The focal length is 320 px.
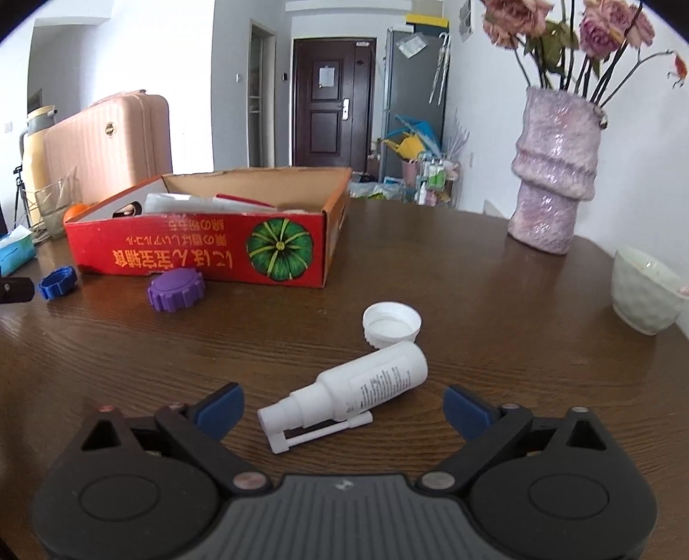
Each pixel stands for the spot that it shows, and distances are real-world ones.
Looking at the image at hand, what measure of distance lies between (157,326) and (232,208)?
0.139 metres

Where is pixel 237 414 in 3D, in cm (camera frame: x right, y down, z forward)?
(-4.3, 4.1, 11.7)

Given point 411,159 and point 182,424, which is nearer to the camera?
point 182,424

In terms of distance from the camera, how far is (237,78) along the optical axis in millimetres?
2422

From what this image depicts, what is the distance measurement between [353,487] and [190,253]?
0.900ft

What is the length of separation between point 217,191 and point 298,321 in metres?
0.334

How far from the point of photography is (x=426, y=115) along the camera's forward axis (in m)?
2.401

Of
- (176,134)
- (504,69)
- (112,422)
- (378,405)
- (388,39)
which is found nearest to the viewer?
(112,422)

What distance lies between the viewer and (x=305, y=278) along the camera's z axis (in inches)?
10.86

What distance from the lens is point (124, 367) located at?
7.44 inches

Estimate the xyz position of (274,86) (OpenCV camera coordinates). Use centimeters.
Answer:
(-89.0, -279.5, 320.5)

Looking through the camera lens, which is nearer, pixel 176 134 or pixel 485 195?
pixel 485 195

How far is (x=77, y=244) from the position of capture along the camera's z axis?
0.890 ft

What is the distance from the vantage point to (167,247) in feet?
0.878

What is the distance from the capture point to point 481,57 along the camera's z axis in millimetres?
1214

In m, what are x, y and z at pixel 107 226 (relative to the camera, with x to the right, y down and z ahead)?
(-0.246, -0.088, 0.255)

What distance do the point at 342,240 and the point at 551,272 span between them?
270 millimetres

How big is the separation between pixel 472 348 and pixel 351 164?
15.173ft

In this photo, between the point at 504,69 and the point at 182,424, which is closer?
the point at 182,424

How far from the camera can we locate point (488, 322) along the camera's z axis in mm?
252

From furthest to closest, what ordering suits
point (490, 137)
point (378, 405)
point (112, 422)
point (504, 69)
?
point (490, 137), point (504, 69), point (378, 405), point (112, 422)

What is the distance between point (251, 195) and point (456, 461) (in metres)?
0.477

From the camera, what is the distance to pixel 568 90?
27.0 centimetres
